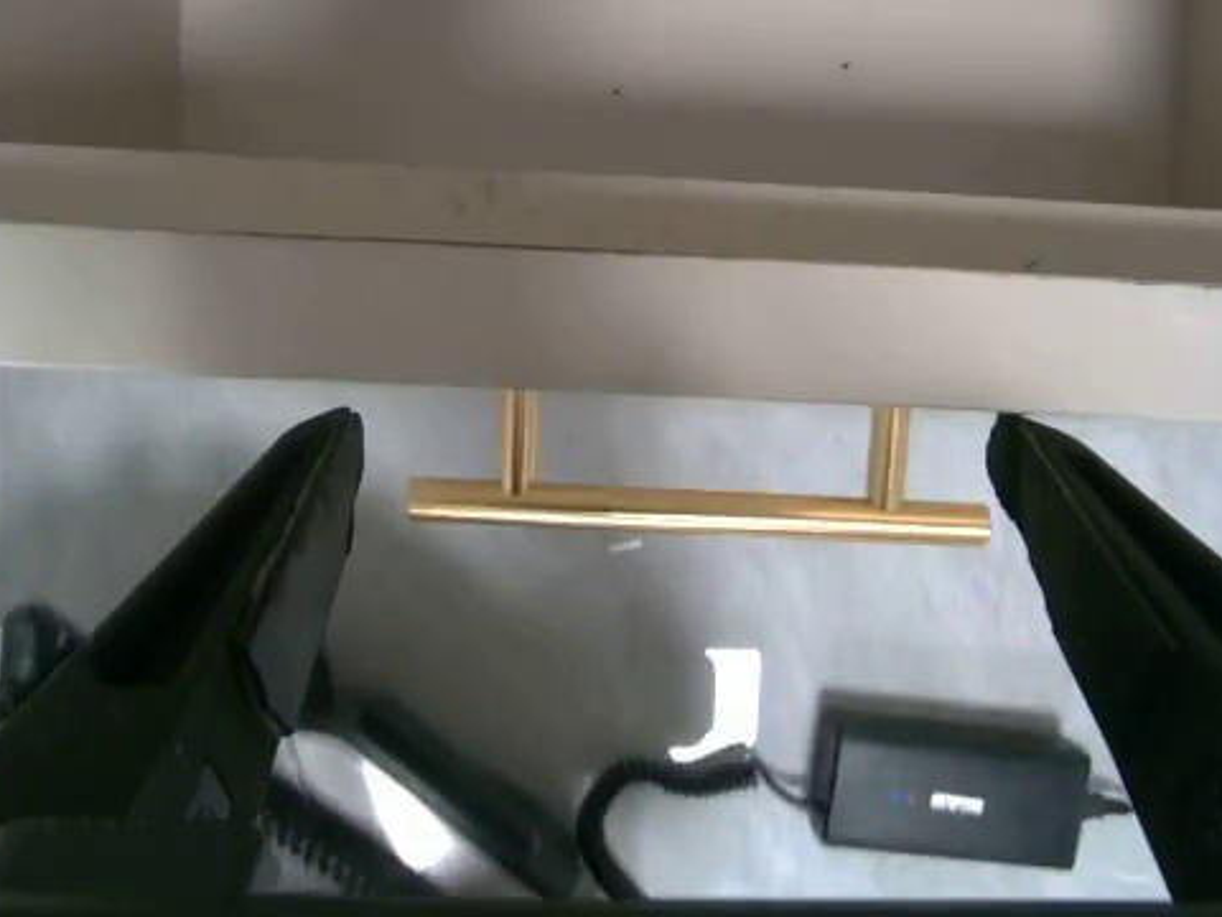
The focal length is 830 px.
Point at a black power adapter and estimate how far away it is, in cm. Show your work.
Location: (945, 780)
Edges: (811, 764), (1097, 796)
Apparent size = √((1097 - 811)² + (796 - 764)²) = 288 px
Physical size ≈ 24.4 cm
Depth = focal length · physical size / apparent size = 830 · 24.4 / 288 = 70.3 cm
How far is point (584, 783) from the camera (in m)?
0.691
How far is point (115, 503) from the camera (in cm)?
65.9
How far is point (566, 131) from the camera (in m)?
0.277
